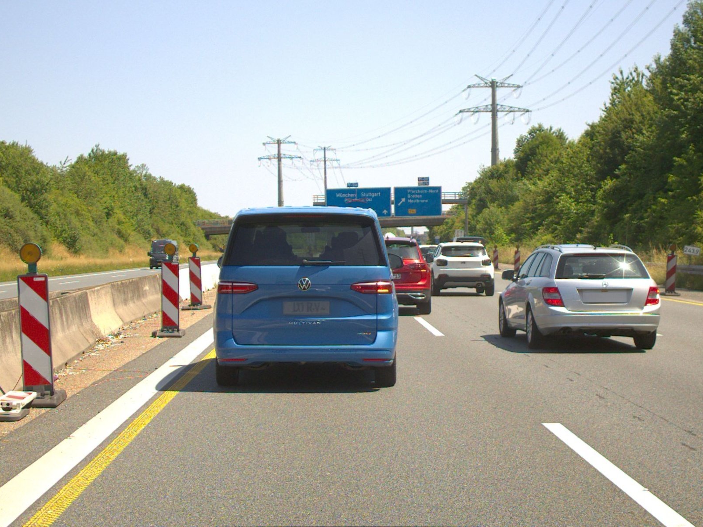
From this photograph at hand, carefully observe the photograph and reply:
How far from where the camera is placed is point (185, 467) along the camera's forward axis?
33.3 feet

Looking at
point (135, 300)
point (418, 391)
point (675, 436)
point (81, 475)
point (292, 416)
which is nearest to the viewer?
point (81, 475)

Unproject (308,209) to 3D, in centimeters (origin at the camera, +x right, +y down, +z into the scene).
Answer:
(-44, -55, 1544)

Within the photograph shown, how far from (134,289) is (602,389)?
14572 mm

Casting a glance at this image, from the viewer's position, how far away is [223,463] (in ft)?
33.8

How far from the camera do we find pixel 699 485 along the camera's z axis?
9.40 m

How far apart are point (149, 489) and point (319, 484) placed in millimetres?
1078

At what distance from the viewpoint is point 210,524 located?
805cm

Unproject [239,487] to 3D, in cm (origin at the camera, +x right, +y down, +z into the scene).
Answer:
(-70, 139, 935)

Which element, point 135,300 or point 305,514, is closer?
point 305,514

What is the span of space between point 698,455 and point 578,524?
2.90 meters

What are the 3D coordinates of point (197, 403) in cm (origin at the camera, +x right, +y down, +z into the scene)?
(-146, 132, 1424)

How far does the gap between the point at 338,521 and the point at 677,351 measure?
43.0 ft

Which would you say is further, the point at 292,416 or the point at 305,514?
the point at 292,416

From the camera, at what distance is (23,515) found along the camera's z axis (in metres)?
8.36

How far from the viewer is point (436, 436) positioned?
11786 mm

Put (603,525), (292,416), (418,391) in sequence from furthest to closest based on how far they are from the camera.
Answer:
(418,391) → (292,416) → (603,525)

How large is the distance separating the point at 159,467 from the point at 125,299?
17018 millimetres

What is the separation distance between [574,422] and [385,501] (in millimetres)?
4154

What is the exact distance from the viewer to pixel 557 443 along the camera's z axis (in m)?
11.3

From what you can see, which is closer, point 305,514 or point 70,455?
point 305,514

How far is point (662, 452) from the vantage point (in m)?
10.9

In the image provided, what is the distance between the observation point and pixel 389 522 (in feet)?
26.9
